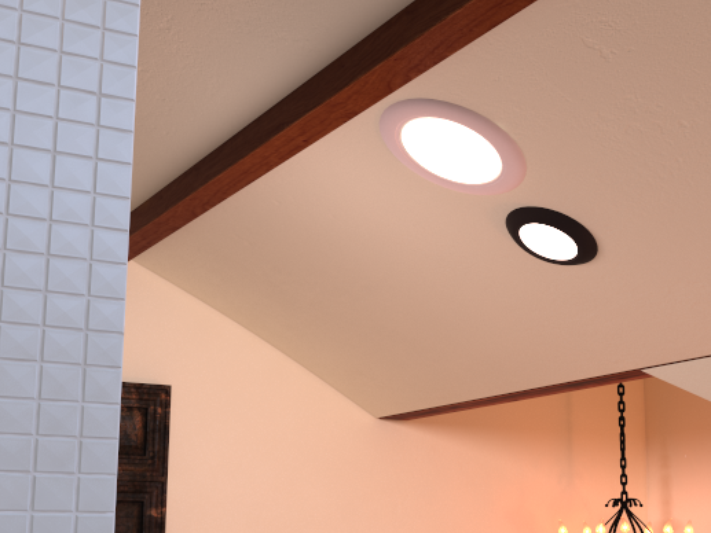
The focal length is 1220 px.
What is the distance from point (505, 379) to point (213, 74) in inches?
55.1

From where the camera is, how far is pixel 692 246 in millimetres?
2747

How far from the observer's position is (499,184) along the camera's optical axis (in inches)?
113

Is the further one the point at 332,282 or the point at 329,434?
the point at 329,434

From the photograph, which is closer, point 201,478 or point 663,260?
point 663,260

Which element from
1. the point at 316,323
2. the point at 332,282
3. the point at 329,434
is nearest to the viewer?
the point at 332,282

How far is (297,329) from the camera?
4.24 metres

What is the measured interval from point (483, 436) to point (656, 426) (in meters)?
0.86

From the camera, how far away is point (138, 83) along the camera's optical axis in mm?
3180

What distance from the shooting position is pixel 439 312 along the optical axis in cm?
363

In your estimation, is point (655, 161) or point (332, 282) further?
point (332, 282)

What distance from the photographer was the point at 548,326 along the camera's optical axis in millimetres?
3379

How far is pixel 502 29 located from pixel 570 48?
0.45 feet

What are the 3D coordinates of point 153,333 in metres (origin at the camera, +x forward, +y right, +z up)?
(4.29, -0.70, -0.23)

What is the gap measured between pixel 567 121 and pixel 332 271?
51.0 inches

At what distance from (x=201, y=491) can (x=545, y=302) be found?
1583mm

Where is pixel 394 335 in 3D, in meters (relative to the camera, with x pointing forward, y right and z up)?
(3.92, 0.12, -0.22)

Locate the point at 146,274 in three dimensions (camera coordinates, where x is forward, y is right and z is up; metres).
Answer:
(4.34, -0.73, -0.03)

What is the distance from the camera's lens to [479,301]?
345 centimetres

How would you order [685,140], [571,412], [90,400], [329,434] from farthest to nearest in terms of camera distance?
[571,412] > [329,434] > [685,140] > [90,400]

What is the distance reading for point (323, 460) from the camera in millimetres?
4488

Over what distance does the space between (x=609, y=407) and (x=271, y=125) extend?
2.71 m

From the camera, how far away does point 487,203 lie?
299 cm
